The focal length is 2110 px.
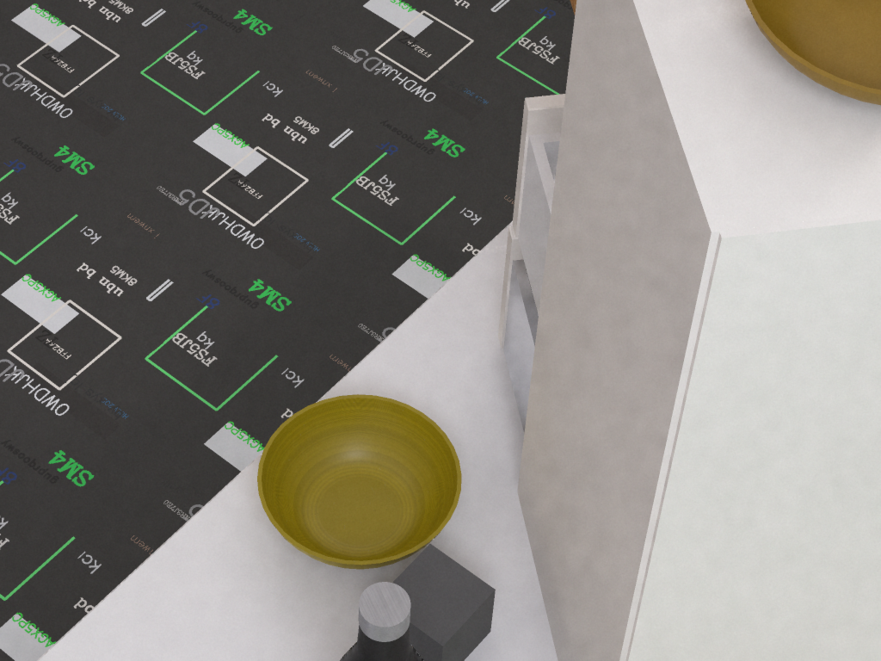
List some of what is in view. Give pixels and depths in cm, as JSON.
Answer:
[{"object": "block", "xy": [446, 607], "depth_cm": 141.6}]

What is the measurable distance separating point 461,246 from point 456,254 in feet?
0.044

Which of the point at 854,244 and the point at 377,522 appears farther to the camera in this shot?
the point at 377,522

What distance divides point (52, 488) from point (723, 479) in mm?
1279

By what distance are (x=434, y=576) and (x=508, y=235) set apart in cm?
25.7

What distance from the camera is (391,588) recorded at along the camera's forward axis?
1.221m

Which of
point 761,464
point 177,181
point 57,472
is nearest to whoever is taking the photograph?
point 761,464

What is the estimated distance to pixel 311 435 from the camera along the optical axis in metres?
1.532

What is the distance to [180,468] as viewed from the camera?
2.273m

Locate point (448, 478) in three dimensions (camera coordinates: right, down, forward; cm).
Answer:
(0.6, 10.5, 150.6)

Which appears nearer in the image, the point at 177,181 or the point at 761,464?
the point at 761,464

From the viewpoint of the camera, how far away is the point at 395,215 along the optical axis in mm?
2505

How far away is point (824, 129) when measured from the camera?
0.986 m

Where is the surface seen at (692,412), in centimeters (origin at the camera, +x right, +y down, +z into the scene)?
(12.5, 4.1, 105.0)

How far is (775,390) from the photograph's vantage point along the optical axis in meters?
1.048

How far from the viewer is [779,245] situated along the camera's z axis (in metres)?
0.955

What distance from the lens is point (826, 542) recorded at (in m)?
1.178

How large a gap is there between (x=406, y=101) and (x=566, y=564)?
4.318 ft
